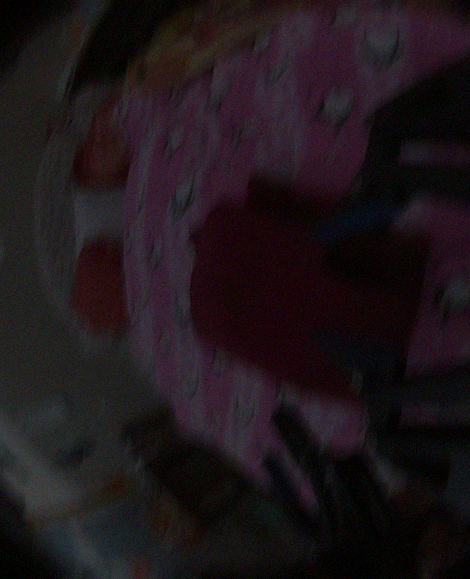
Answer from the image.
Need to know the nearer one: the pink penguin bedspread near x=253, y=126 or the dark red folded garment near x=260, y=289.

dark red folded garment

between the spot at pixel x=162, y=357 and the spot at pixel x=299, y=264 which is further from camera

spot at pixel x=162, y=357

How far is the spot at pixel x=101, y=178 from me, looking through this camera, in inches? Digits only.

24.8

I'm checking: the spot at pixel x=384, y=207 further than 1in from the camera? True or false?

true

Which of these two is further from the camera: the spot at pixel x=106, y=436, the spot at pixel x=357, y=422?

spot at pixel x=106, y=436

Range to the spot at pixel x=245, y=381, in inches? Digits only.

13.9

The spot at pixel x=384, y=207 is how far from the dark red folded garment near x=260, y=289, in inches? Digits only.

5.9

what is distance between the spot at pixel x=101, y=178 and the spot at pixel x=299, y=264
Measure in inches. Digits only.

34.5

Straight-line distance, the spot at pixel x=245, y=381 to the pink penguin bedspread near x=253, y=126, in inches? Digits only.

15.4

